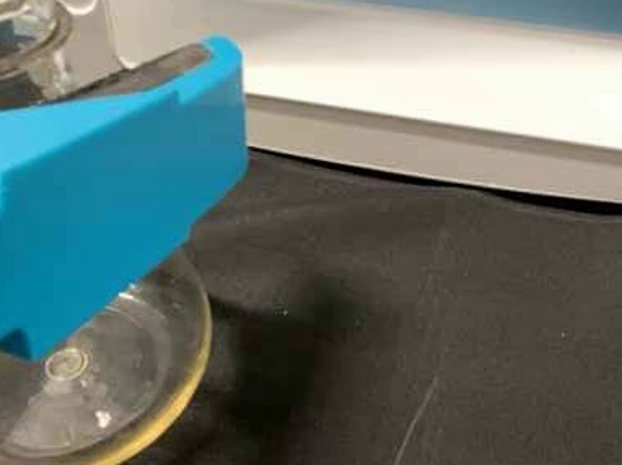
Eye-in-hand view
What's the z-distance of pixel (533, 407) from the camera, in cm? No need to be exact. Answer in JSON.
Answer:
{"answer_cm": 20}
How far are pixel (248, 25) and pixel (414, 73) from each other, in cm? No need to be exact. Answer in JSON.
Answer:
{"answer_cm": 8}
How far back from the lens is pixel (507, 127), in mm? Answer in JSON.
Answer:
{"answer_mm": 250}
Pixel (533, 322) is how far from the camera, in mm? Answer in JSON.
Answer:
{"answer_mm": 222}
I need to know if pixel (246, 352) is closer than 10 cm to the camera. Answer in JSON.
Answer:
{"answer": false}
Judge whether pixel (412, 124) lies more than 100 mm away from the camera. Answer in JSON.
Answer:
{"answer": true}
